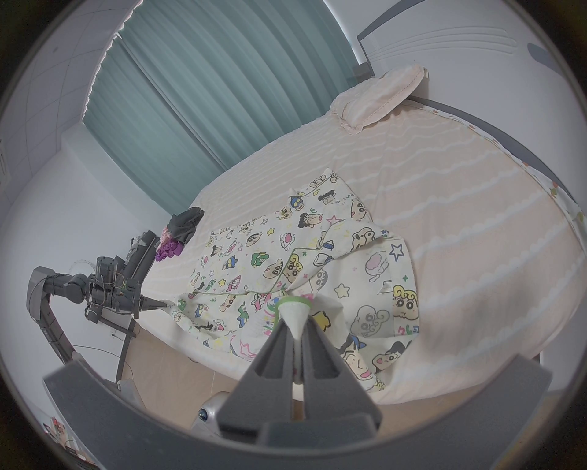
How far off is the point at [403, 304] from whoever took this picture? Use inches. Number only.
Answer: 6.4
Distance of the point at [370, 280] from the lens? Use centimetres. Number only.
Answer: 20.9
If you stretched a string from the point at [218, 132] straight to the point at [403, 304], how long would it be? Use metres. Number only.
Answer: 1.930
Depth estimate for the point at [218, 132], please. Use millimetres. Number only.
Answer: 1387
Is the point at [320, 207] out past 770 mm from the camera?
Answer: no
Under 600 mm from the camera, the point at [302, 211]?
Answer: yes
